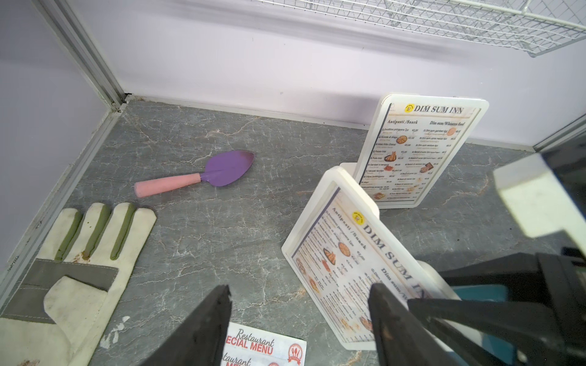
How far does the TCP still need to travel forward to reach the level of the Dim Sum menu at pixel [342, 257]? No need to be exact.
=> 119 mm
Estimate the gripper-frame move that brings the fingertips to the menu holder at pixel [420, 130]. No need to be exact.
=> 192 mm right; 10 mm up; 252 mm forward
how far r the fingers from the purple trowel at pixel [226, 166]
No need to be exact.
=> 366 mm
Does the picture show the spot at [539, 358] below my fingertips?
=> Yes
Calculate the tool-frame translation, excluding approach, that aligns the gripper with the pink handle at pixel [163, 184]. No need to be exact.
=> 236 mm left; 85 mm down
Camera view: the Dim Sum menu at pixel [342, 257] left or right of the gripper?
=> Right
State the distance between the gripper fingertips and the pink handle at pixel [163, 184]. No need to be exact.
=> 364 mm
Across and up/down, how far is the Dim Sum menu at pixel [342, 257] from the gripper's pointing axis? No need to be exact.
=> 57 mm right; 100 mm down
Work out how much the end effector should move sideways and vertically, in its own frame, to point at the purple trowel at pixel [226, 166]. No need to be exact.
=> 141 mm left; 80 mm down
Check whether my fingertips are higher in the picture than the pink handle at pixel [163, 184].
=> No
